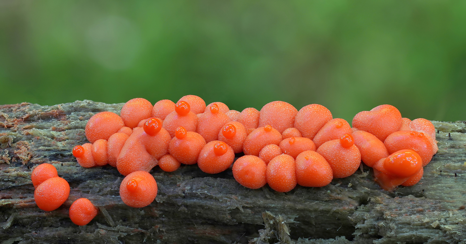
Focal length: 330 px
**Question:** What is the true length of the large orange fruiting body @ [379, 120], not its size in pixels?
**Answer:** 0.4 inches

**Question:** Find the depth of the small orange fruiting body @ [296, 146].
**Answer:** 2.6 inches

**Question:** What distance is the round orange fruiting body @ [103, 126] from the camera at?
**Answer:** 3.0 inches

